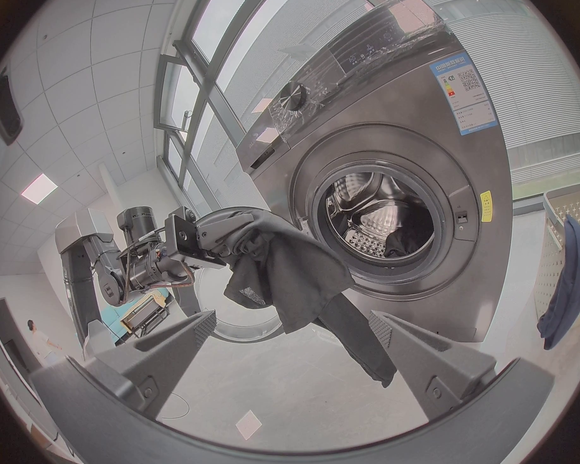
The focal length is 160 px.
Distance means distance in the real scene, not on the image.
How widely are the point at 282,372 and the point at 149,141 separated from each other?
13.096ft

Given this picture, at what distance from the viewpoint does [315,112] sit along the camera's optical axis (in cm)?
26.1

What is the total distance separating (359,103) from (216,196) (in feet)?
8.842

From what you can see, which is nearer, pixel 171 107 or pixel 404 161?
pixel 404 161

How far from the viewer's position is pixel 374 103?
0.650 feet

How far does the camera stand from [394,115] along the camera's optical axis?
0.192m

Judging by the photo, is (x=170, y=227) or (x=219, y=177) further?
(x=219, y=177)

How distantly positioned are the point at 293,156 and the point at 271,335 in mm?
471

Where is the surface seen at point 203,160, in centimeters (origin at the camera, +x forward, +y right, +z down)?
(217.6, -130.8, -108.3)

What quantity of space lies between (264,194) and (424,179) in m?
0.427

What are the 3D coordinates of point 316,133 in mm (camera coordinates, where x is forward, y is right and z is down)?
(293, 52, -195)

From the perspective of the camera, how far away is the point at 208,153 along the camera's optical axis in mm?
1969

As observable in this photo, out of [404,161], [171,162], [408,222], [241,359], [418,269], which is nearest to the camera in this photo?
[404,161]

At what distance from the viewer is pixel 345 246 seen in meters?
0.504

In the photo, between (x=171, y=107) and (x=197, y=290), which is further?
(x=171, y=107)

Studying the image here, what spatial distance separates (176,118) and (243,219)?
3.071m

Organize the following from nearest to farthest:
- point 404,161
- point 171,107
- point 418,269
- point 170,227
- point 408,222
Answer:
point 170,227, point 404,161, point 418,269, point 408,222, point 171,107

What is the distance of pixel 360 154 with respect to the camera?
10.79 inches

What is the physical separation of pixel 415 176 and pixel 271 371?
87.6cm

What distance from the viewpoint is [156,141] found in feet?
8.031

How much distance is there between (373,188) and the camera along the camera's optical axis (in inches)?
21.81

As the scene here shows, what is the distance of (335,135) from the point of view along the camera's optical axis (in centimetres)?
27.5

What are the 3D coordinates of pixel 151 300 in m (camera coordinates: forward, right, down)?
(1.938, -2.121, 1.057)
